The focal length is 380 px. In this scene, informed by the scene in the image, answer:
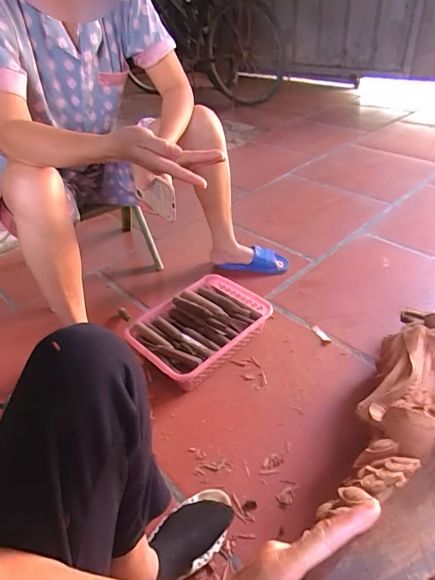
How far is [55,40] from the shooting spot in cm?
69.0

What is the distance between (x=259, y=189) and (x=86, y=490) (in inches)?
56.89

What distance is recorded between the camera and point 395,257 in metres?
1.189

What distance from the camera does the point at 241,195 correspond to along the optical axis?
1.569 metres

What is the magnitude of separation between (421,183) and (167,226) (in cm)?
106.4

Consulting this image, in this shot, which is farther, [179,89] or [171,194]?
[179,89]

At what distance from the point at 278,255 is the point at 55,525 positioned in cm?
97.5

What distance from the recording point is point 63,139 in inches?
22.80

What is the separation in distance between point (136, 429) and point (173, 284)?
82.1 centimetres

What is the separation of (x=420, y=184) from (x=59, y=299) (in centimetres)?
146.1

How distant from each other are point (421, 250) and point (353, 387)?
2.078 feet

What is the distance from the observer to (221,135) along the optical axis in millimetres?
965

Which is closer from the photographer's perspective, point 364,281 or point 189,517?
point 189,517

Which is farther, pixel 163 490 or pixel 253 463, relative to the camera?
pixel 253 463

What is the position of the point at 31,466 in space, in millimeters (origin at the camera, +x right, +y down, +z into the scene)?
(-174, 165, 352)

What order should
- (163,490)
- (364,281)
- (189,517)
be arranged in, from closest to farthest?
1. (163,490)
2. (189,517)
3. (364,281)

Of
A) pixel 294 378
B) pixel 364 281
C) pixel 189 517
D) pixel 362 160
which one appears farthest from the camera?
pixel 362 160

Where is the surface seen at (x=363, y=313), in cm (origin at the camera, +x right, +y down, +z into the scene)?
(39.1, 6.3, 100.7)

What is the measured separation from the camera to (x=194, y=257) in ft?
4.613

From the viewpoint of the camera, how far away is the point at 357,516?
0.273 m

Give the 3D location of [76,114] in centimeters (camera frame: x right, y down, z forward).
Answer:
(-30.5, -38.0, 81.6)

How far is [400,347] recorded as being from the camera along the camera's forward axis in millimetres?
737

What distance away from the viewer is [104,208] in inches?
40.68
